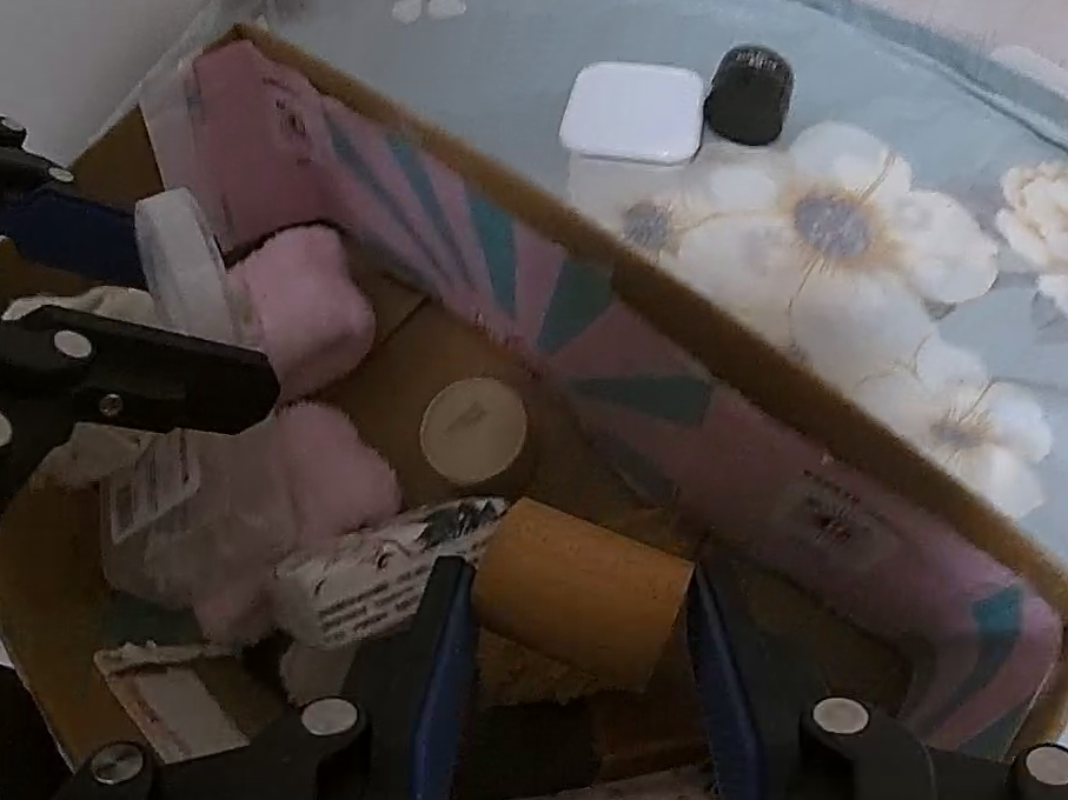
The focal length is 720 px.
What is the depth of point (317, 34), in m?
0.34
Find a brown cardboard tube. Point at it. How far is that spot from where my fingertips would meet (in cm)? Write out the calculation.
Where the fingertips would meet: pixel (584, 585), depth ~ 12.9 cm
Brown cardboard tube: pixel (581, 591), depth ~ 10.7 cm
Forward = object depth - fingertip depth = 10.7 - 12.9 = -2.2 cm
Right of the fingertips ~ -0.1 cm
Down from the fingertips ~ -0.5 cm
Total distance = sqrt(forward**2 + right**2 + down**2) = sqrt((-2.2)**2 + (-0.1)**2 + (-0.5)**2) = 2.3 cm
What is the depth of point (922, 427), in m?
0.22
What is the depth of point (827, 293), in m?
0.24
